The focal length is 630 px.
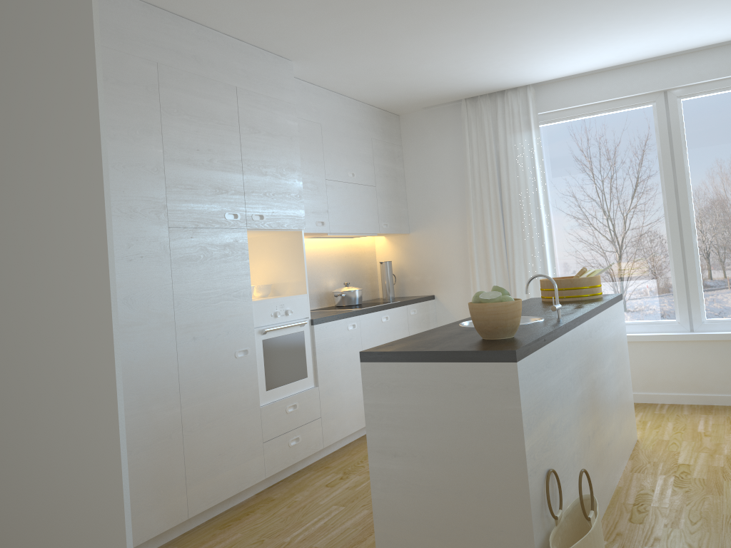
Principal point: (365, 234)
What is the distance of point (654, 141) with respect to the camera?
509cm

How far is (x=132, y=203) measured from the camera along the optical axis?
3.02 metres

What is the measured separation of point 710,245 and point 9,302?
4780 millimetres

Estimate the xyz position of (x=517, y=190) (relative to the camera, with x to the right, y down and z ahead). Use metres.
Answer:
(1.31, -0.38, 5.48)

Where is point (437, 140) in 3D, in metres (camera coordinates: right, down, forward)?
(0.68, -0.88, 5.93)

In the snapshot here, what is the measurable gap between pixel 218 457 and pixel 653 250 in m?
3.71

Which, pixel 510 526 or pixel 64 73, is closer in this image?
pixel 64 73

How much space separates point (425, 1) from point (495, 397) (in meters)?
2.30

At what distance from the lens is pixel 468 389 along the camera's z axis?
216 centimetres

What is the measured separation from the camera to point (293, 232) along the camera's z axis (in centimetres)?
427

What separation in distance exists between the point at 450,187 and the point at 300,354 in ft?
8.10

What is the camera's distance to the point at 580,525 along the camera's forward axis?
94.3 inches

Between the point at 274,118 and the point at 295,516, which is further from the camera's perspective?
the point at 274,118

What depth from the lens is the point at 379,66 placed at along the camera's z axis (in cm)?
456

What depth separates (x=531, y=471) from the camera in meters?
2.10

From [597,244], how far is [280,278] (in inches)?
107

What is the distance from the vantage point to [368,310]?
191 inches

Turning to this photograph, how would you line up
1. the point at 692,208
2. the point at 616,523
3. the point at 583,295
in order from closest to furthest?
the point at 616,523 < the point at 583,295 < the point at 692,208

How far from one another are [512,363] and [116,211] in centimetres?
192

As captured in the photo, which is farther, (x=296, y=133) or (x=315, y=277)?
(x=315, y=277)

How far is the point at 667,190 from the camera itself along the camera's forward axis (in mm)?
5011

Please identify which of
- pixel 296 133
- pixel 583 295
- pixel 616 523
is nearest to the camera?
pixel 616 523

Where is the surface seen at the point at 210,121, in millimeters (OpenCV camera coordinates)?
(-867, -631, 3544)
